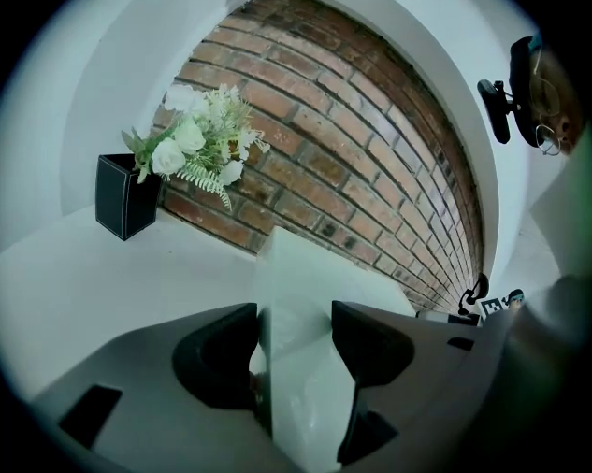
Seen from the camera, which is farther off, the spot at column 231, row 176 or the spot at column 408, row 260?
spot at column 408, row 260
Estimate the true distance between the spot at column 304, row 305 and the spot at column 231, row 176. [cm] Leave out the unit.
24.7
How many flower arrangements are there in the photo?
There is one flower arrangement.
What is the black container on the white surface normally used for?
Holding flowers
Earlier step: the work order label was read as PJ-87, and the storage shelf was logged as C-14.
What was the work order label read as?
The work order label was read as PJ-87.
The spot at column 278, row 357 vs the spot at column 304, row 305: is the first one farther from the camera?
no
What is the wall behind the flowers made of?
Bricks
Of the spot at column 209, row 179 and the spot at column 308, row 136, which has the smaller depth?
spot at column 209, row 179
